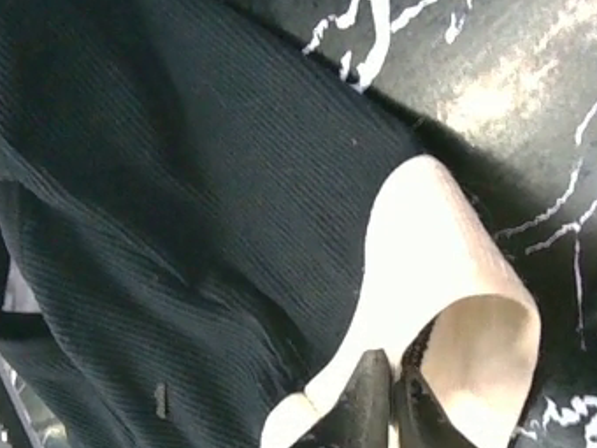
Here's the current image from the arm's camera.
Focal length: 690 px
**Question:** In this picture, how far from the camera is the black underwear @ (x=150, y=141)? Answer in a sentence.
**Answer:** The camera sees the black underwear @ (x=150, y=141) at a depth of 19.2cm.

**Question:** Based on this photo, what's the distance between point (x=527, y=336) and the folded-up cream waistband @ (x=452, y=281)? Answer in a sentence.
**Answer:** The actual distance between point (x=527, y=336) and the folded-up cream waistband @ (x=452, y=281) is close to 2.2cm.

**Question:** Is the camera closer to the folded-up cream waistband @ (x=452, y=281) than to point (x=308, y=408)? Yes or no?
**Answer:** Yes.

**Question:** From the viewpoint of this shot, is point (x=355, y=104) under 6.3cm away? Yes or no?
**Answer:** No.

